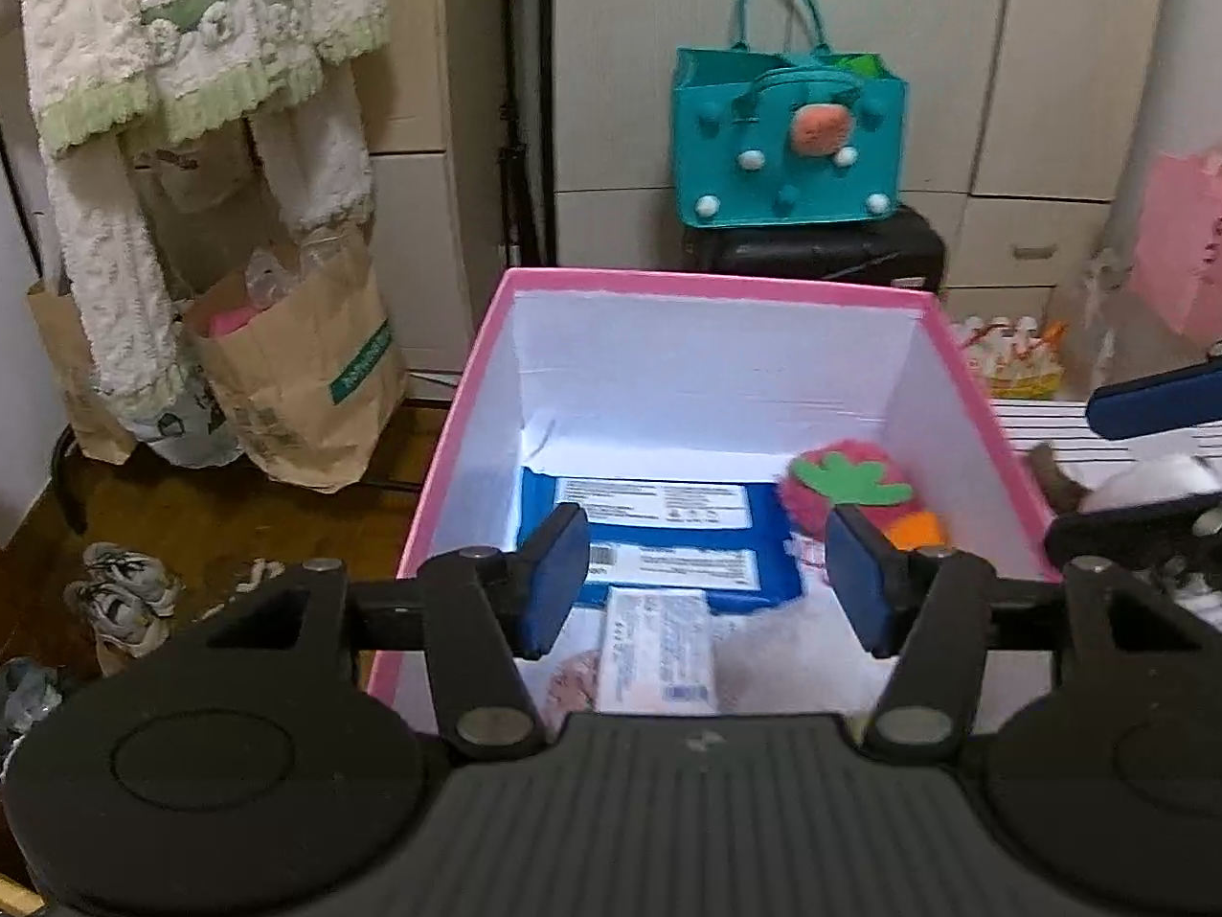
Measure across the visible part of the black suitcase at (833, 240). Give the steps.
True size: about 35.9 cm
Edges: (687, 229), (946, 250)
Apparent size = sqrt((946 - 687)^2 + (250 - 229)^2) = 260 px
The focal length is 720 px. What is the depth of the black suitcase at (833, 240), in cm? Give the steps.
Depth = focal length * true size / apparent size = 720 * 35.9 / 260 = 99.4 cm
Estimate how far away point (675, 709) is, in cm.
21.6
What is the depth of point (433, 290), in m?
1.205
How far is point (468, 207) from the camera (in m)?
1.170
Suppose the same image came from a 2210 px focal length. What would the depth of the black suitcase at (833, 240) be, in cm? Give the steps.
Depth = focal length * true size / apparent size = 2210 * 35.9 / 260 = 305.1 cm
